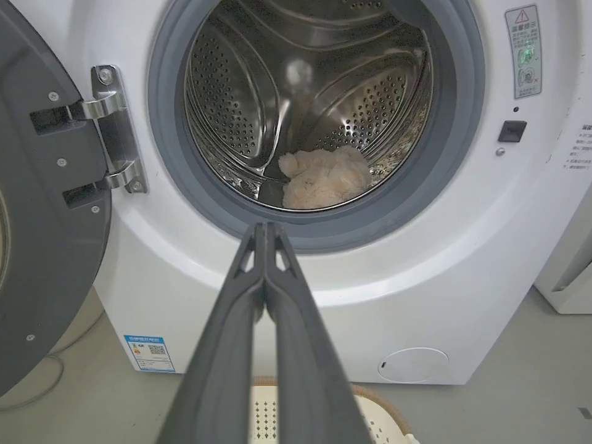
what depth is the spot at 351,317 at
44.8 centimetres.
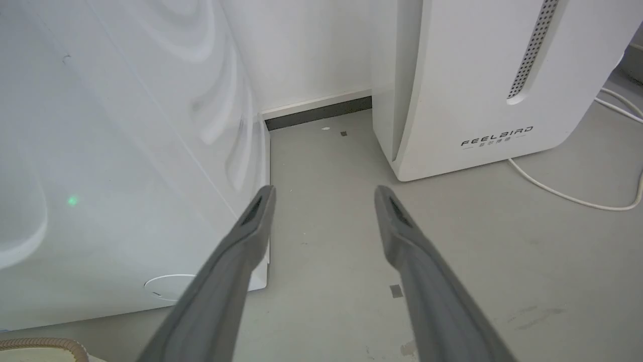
what depth is the spot at 176,121 at
25.3 centimetres.
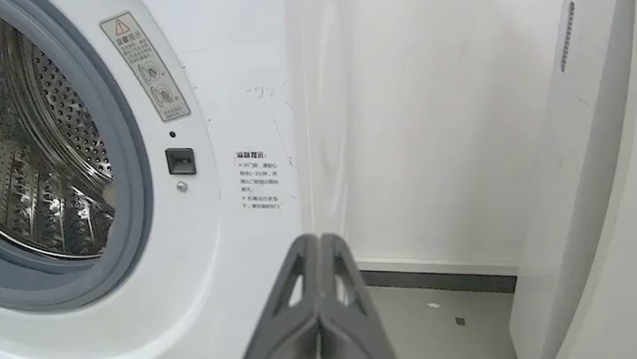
what depth is the spot at 250,11 at
29.3 centimetres.
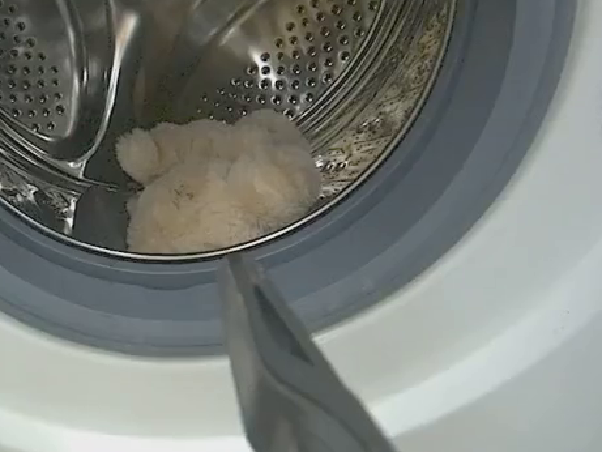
what depth is the spot at 28,323 at
34.3 centimetres.
